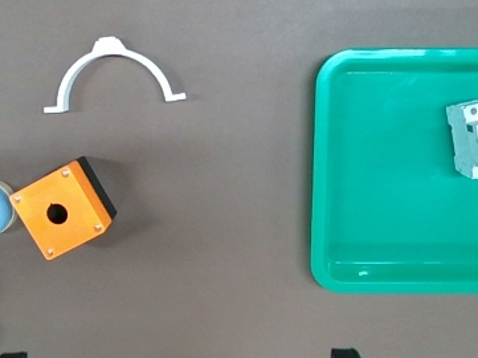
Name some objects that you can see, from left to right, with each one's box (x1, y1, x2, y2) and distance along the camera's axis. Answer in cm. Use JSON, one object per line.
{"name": "orange box", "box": [12, 158, 117, 260], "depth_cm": 51.8}
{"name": "white plastic arch handle", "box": [44, 37, 187, 114], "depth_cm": 53.4}

